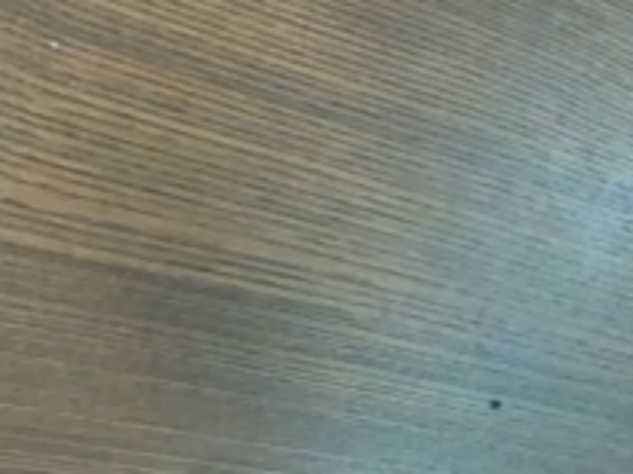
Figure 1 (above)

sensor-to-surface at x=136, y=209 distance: 26 cm
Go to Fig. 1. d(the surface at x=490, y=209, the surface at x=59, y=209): 12 cm
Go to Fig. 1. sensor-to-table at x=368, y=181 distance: 28 cm
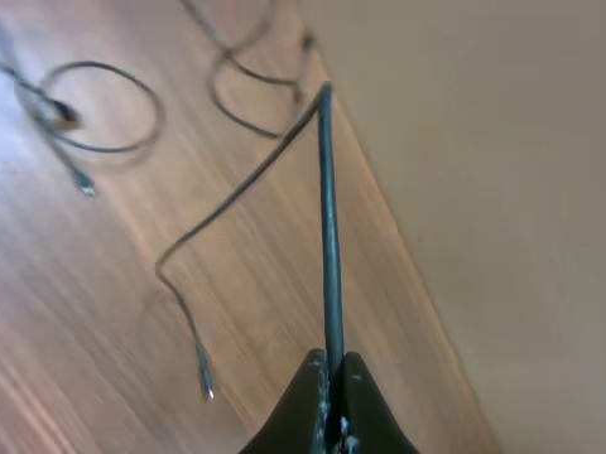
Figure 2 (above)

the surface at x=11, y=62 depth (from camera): 40 cm
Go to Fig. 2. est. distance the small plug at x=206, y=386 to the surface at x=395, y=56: 48 cm
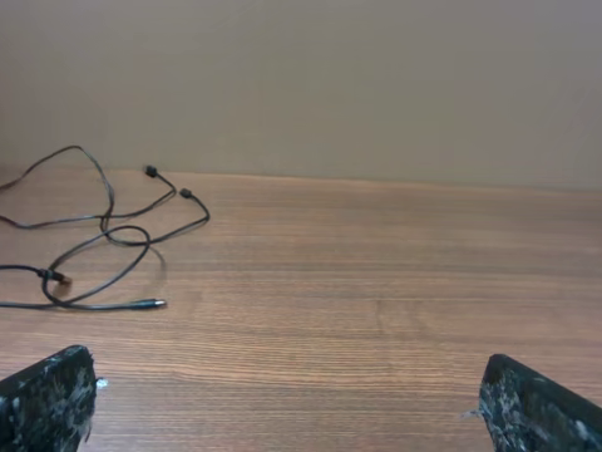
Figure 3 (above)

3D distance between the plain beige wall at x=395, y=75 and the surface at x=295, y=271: 32 cm
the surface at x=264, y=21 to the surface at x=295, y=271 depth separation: 11 cm
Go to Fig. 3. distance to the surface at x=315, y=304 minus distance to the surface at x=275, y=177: -24 cm
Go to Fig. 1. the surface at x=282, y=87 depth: 26 cm
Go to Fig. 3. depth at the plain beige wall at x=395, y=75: 56 cm
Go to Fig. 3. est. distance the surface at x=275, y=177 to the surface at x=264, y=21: 21 cm
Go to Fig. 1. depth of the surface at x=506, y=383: 32 cm
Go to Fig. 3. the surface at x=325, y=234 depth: 49 cm
